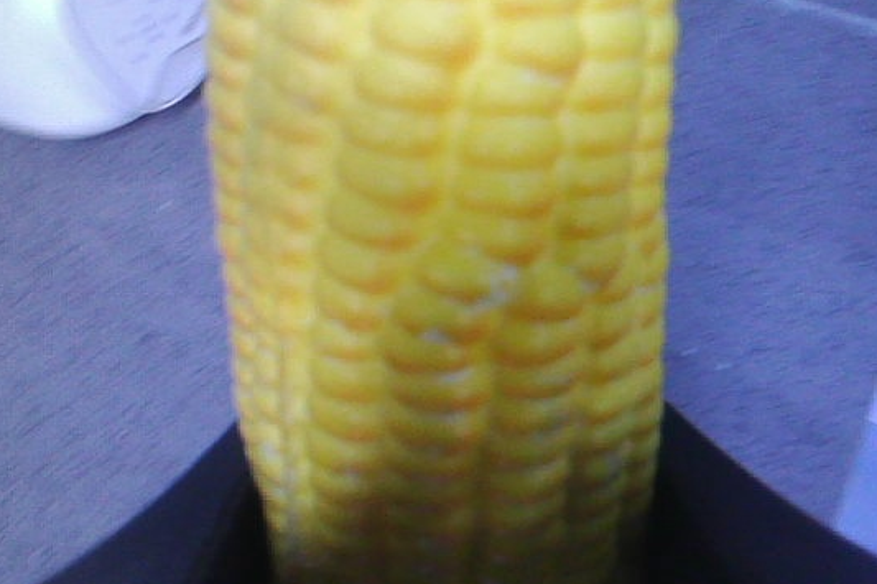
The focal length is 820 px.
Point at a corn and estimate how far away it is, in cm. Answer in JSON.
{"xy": [443, 45], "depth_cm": 7.4}
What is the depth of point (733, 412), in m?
0.401
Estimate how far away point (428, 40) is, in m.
0.073
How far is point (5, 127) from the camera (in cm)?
52.8
